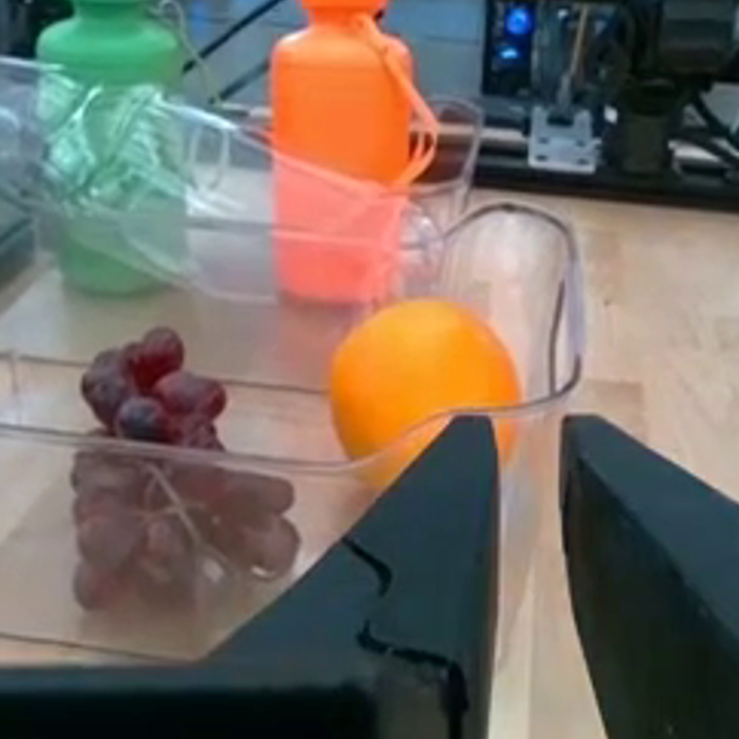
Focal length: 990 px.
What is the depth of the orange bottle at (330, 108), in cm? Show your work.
True size ≈ 8.0 cm
Endpoints: (273, 108), (429, 108)
Size in the image = 429 - 273 = 156 px
Distance = focal length * true size / size in the image = 990 * 8.0 / 156 = 50.8 cm
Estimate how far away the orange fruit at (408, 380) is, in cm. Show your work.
True size ≈ 6.6 cm
Endpoints: (336, 426), (489, 330)
Size in the image = sqrt((489 - 336)^2 + (426 - 330)^2) = 181 px
Distance = focal length * true size / size in the image = 990 * 6.6 / 181 = 36.1 cm
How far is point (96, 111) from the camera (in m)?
0.468
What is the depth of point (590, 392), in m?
0.481
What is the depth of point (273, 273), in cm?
47.2
